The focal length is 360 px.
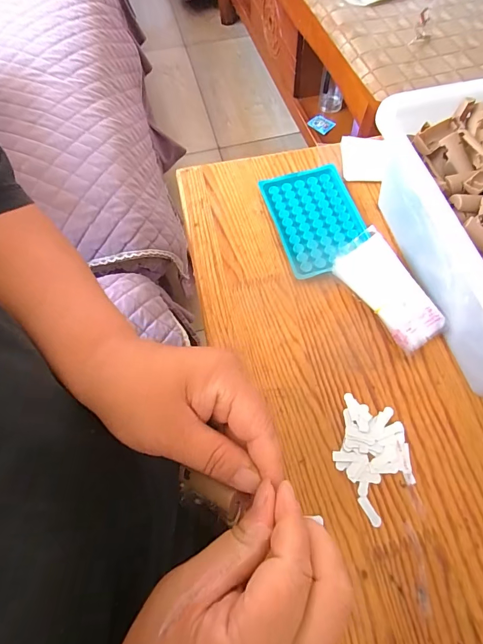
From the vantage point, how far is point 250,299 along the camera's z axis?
354 millimetres

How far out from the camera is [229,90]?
1.253 m

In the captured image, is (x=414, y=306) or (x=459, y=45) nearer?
(x=414, y=306)

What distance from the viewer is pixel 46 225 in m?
0.295

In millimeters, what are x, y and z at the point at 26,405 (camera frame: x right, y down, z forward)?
(-105, 39, 198)

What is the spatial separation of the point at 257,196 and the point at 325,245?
3.87 inches

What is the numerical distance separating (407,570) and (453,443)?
99mm

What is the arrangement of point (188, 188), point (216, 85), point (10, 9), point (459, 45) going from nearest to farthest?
point (188, 188), point (459, 45), point (10, 9), point (216, 85)

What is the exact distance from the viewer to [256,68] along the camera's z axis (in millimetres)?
1260

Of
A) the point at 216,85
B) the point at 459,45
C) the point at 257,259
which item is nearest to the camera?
the point at 257,259

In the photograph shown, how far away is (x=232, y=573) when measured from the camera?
180mm

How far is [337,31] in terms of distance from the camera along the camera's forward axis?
22.11 inches

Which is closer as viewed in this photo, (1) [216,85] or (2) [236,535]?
(2) [236,535]

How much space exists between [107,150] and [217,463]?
1.876 ft

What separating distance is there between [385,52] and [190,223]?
466 millimetres

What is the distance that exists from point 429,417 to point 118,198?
530 mm

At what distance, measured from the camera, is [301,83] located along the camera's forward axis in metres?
0.899

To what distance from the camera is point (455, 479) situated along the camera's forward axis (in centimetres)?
28.7

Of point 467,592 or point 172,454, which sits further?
point 467,592

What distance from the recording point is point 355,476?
0.294 metres

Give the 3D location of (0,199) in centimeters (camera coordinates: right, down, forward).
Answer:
(-18.0, -9.5, 28.2)

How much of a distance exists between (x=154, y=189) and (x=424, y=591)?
0.649 meters

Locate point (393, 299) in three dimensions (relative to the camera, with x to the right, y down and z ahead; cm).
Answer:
(14.7, -2.3, 33.0)
